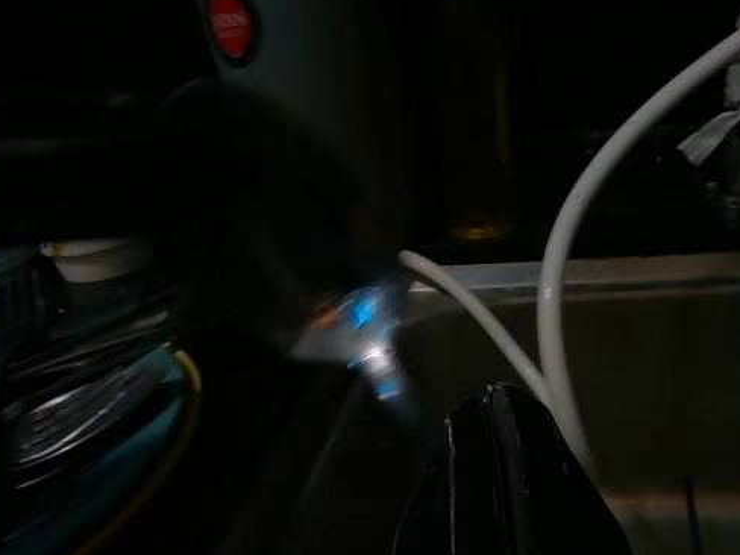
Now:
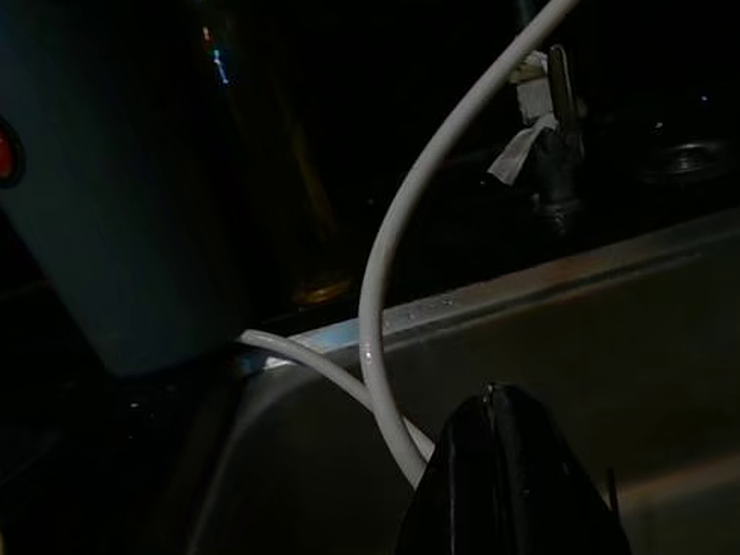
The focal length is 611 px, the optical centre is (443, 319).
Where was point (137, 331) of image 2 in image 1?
[311, 226]
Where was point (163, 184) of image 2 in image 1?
[368, 94]
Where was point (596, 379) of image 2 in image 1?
[730, 381]
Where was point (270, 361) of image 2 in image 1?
[416, 285]
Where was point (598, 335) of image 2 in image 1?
out of view
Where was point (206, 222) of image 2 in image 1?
[395, 139]
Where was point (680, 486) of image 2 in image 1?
out of view
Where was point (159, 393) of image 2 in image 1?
[319, 288]
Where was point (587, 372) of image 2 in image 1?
[723, 372]
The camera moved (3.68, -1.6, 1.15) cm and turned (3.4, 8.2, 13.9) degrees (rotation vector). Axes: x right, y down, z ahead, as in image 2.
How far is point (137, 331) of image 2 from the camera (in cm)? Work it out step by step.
Match in image 1: (311, 226)
Lens distortion: small
With the camera's turn undone = (311, 226) rotated by (-3.4, -8.2, -13.9) degrees = (203, 306)
Disparity in x = 203 − 137 = 66 px
Pixels from centre = 203 − 443 = -240 px
Depth = (focal length × move right − pixels from centre × move ahead) ÷ disparity = (611 × 3.68 − (-240) × 1.15) ÷ 66 = (2248.48 − (-276)) ÷ 66 = 2524.48 ÷ 66 = 38.2 cm
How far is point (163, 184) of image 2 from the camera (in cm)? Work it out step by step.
Match in image 1: (368, 94)
Lens distortion: small
With the camera's turn undone = (368, 94) rotated by (-3.4, -8.2, -13.9) degrees = (231, 163)
Disparity in x = 231 − 163 = 68 px
Pixels from centre = 231 − 443 = -212 px
Depth = (focal length × move right − pixels from centre × move ahead) ÷ disparity = (611 × 3.68 − (-212) × 1.15) ÷ 68 = (2248.48 − (-243.8)) ÷ 68 = 2492.28 ÷ 68 = 36.7 cm
